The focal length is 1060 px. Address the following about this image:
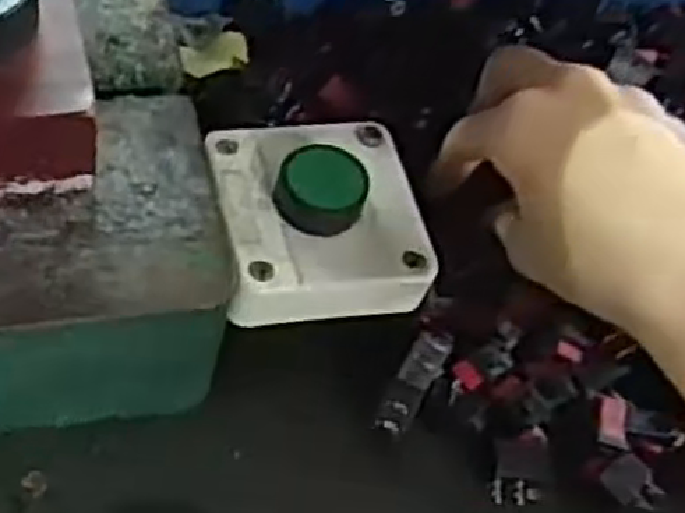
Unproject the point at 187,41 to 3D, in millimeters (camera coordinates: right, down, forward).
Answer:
(-67, -93, 464)

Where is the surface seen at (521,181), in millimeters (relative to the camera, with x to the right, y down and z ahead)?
(54, -23, 362)

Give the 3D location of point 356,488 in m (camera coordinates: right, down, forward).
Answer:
(0.004, 0.076, 0.352)

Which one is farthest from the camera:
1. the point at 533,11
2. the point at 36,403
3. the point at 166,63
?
the point at 533,11

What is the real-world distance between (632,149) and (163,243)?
141 mm

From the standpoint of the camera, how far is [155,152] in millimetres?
346

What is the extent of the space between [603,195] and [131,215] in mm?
140

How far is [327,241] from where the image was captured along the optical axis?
349mm

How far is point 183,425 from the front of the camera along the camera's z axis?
1.182 feet

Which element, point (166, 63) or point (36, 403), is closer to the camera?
point (36, 403)

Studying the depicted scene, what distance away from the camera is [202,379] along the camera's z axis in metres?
0.36

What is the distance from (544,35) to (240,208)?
0.17m

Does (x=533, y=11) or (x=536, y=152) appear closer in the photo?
(x=536, y=152)

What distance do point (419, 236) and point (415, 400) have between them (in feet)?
0.18

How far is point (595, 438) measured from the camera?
37.1cm

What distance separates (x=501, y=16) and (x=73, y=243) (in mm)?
220

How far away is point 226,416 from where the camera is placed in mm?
363

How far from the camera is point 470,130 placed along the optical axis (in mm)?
393

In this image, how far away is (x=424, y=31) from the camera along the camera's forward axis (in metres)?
0.47

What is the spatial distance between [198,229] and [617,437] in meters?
0.15

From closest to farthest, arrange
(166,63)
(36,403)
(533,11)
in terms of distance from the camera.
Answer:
(36,403)
(166,63)
(533,11)

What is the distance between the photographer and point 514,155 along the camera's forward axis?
1.195ft
